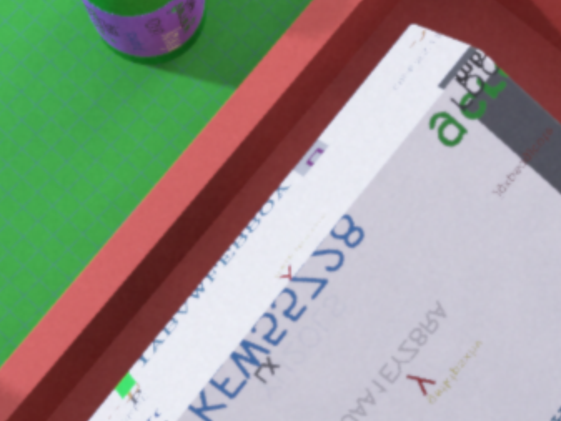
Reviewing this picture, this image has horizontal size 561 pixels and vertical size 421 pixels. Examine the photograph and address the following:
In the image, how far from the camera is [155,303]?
0.811m

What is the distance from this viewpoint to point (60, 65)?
0.832 metres

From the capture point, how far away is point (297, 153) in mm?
819

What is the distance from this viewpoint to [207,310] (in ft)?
2.227

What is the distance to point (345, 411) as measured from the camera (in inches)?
25.96

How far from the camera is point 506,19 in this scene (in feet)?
2.709

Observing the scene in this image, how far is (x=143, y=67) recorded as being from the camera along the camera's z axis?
831 mm

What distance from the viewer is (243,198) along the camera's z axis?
0.817m
